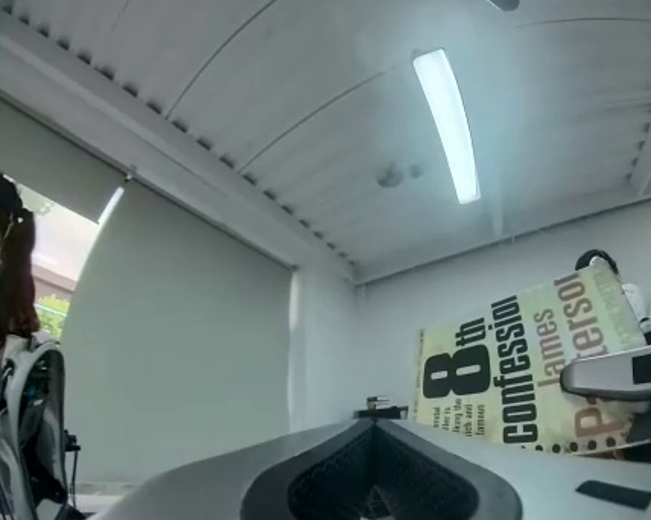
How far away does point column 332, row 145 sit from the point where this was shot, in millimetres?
1894
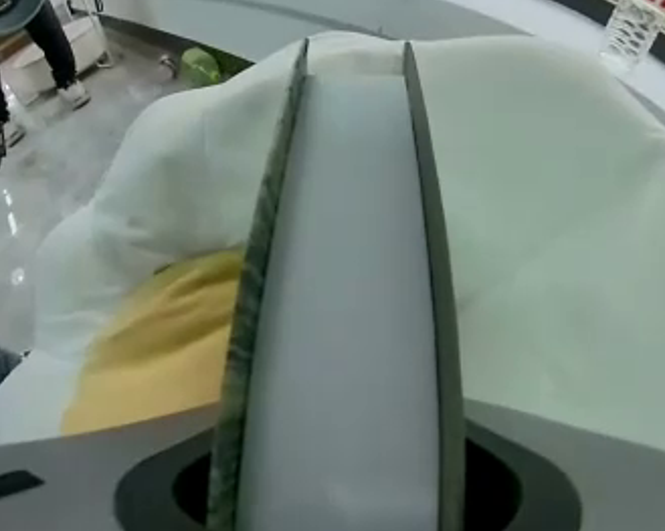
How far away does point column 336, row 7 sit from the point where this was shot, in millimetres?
459
